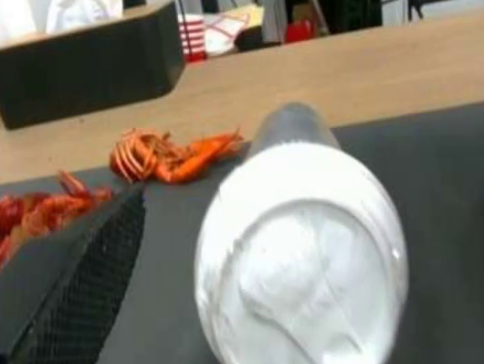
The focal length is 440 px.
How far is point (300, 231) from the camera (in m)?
0.171
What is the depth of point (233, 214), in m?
0.172
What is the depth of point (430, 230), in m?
0.279
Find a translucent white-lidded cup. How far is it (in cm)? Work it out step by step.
Pixel: (304, 276)
Edge pixels: (195, 260), (405, 260)
Size in the image = 405 − 195 = 210 px
True size ≈ 8.7 cm
Distance = focal length × true size / size in the image = 440 × 8.7 / 210 = 18.2 cm
